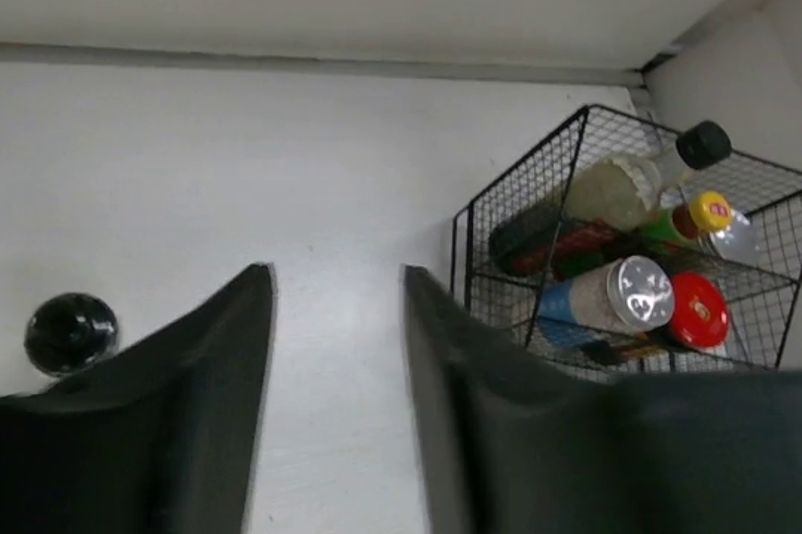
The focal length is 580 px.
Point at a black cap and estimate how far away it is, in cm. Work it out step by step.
Location: (703, 145)
Edge pixels: (693, 126), (713, 162)
Apparent span = √((713 - 693)² + (162 - 126)²) = 41 px
Actual span ≈ 2.9 cm
Distance = focal length × actual span / apparent span = 580 × 2.9 / 41 = 41.0 cm
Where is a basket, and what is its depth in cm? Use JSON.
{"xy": [511, 299], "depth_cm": 62.8}
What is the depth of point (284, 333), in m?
0.543
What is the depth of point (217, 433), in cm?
8.8
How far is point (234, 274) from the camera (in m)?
0.550
